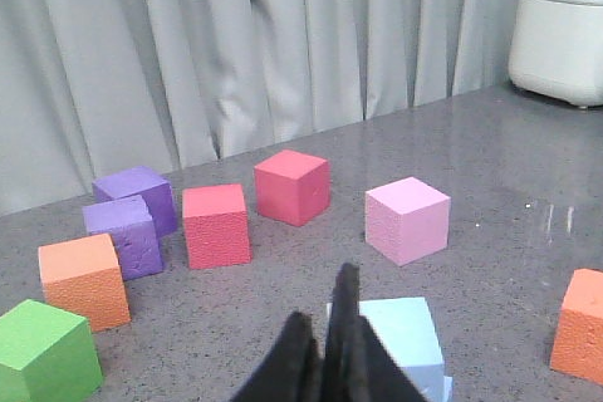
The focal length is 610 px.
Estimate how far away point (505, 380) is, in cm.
47.3
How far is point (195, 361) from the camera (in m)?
0.499
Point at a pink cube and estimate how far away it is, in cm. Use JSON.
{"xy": [406, 211], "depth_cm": 58.5}
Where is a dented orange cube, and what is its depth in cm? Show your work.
Position in the image: (79, 270)
Opposite edges: (73, 240), (93, 331)
Size in pixels = sqrt((93 - 73)^2 + (331 - 240)^2) = 93 px
Physical size: about 8.1 cm
Distance = focal length * physical size / size in pixels = 610 * 8.1 / 93 = 53.1 cm
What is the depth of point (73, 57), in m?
0.680
